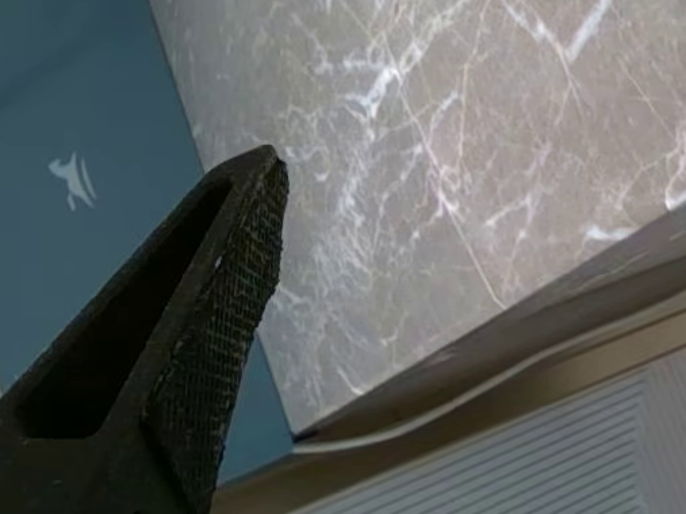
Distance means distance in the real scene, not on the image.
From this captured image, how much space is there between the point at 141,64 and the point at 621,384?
61.9 centimetres

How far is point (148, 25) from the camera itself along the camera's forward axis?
0.776m

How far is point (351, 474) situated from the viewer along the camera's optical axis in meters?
0.900

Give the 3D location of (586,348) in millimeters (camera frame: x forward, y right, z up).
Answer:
(973, 276, -106)

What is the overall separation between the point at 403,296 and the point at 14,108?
19.96 inches

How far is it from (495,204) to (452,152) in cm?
2.5

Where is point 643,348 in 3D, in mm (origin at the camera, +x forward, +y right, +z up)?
(997, 353, -110)

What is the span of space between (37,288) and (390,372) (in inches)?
15.93

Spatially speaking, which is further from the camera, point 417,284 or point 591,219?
point 417,284

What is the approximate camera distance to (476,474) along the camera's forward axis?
93.7 centimetres

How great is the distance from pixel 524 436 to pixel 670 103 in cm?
84.6

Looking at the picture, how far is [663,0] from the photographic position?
5.81 inches

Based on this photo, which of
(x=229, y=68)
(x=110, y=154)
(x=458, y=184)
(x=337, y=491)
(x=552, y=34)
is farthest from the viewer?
(x=337, y=491)

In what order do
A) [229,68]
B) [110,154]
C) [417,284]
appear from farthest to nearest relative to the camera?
[110,154], [229,68], [417,284]

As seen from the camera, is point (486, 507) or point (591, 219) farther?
point (486, 507)

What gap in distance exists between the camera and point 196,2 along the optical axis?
0.567 m

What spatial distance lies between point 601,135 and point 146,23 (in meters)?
0.659

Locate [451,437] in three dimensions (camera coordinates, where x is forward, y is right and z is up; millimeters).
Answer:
(932, 116, -190)

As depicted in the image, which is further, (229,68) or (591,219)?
(229,68)

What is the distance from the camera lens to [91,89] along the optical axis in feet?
2.488

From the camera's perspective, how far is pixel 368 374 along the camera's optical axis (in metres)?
0.425

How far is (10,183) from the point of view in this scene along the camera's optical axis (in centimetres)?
73.2

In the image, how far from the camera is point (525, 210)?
0.221 metres
